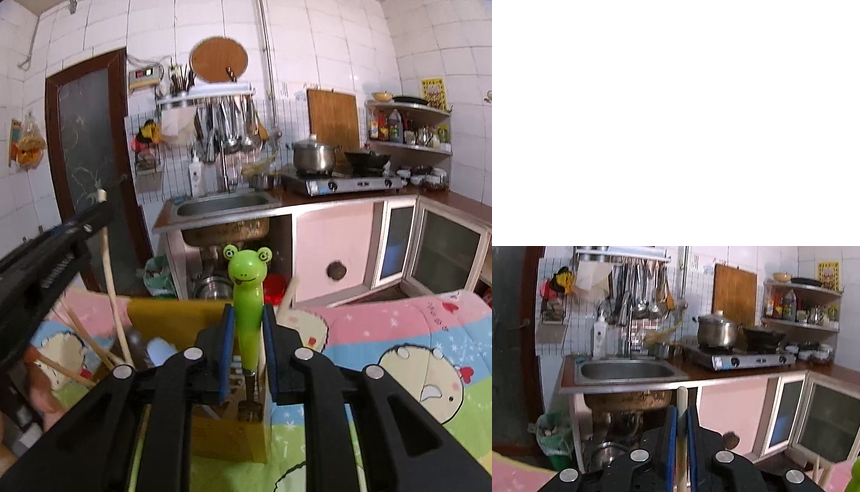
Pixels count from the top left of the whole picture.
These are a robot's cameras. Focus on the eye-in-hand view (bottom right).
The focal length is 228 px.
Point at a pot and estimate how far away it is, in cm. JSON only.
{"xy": [718, 332], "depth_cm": 124.5}
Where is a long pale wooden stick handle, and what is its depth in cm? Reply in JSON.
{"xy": [681, 476], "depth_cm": 10.1}
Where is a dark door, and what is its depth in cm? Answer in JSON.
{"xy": [498, 313], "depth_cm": 102.4}
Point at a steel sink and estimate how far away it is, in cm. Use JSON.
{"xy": [626, 370], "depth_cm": 108.8}
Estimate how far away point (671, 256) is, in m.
1.422
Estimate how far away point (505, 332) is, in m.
1.070
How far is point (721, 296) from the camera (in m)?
1.631
